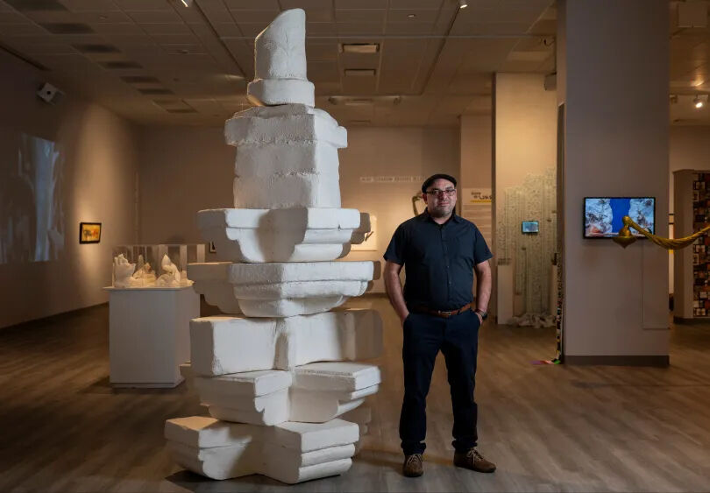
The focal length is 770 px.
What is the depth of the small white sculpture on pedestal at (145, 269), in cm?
757.8
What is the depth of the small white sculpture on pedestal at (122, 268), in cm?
751.6
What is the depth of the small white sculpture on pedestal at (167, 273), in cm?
758.6
